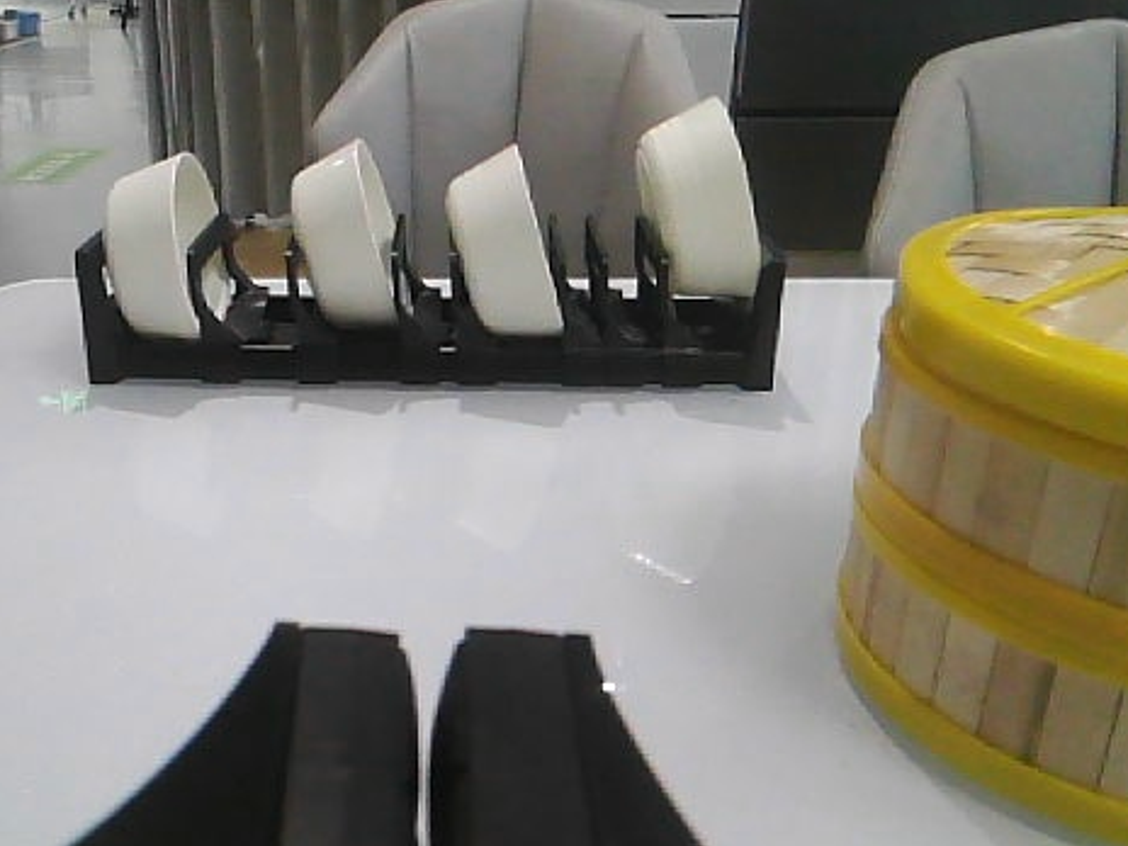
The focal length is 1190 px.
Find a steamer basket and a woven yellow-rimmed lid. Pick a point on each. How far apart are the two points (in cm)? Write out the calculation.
Steamer basket: at (1022, 572), depth ≈ 35.2 cm
Woven yellow-rimmed lid: at (1061, 317), depth ≈ 35.2 cm
Difference in the image plane ≈ 7.6 cm
Depth difference = 35.2 - 35.2 = 0.0 cm
Total distance = √(difference in the image plane² + depth difference²) = √(7.6² + 0.0²) = 7.6 cm
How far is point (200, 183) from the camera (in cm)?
74.4
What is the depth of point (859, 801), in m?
0.38
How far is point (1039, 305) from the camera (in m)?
0.36
